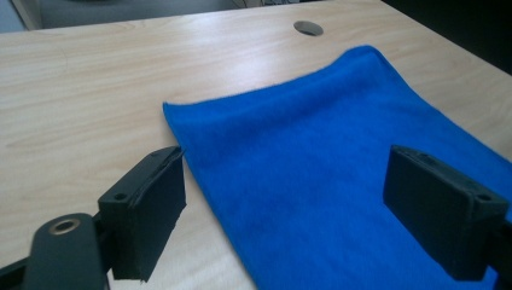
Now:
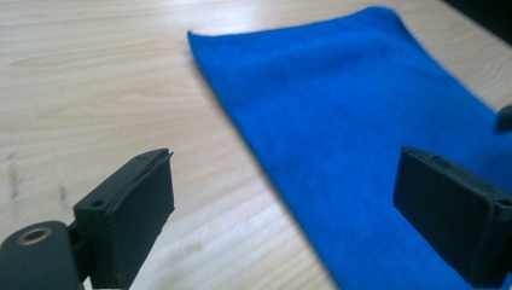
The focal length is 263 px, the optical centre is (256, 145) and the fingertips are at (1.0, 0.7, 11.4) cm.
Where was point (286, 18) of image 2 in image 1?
[268, 79]
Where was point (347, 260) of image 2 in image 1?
out of view
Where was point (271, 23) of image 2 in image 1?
[252, 86]
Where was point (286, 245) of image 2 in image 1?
out of view
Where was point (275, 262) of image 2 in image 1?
out of view
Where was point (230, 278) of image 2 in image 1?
out of view
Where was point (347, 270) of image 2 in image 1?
out of view
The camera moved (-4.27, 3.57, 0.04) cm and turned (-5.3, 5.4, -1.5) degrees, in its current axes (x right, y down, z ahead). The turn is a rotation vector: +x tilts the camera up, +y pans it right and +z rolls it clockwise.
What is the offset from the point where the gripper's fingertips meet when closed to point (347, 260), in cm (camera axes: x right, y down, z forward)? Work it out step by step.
In image 1: out of view, so can't triangulate
Estimated depth ≈ 16.4 cm
Right of the camera = (x − centre x) × depth / focal length = (347 − 256) × 16.4 / 263 = 5.7 cm
Down from the camera = (y − centre y) × depth / focal length = (260 − 145) × 16.4 / 263 = 7.2 cm
Offset = (right, down, depth) − fingertips = (5.7, 7.2, 16.4) − (1.0, 0.7, 11.4) = (4.7, 6.5, 5.0) cm
Between the fingers? no
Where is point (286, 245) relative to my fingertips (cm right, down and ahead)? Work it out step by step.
In image 1: out of view, so can't triangulate
Estimated depth ≈ 16.1 cm
Right of the camera = (x − centre x) × depth / focal length = (286 − 256) × 16.1 / 263 = 1.8 cm
Down from the camera = (y − centre y) × depth / focal length = (245 − 145) × 16.1 / 263 = 6.1 cm
Offset = (right, down, depth) − fingertips = (1.8, 6.1, 16.1) − (1.0, 0.7, 11.4) = (0.8, 5.4, 4.7) cm
Between the fingers? no
